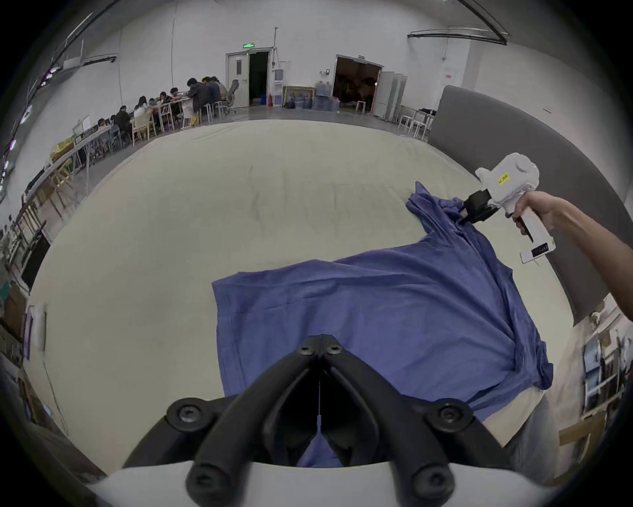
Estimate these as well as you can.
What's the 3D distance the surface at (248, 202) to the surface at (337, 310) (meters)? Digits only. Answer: 0.266
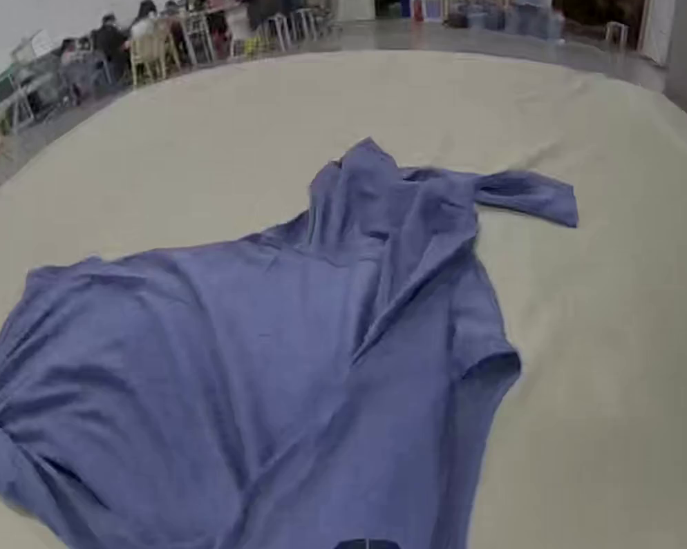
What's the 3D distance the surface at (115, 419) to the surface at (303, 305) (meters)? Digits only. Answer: 0.176
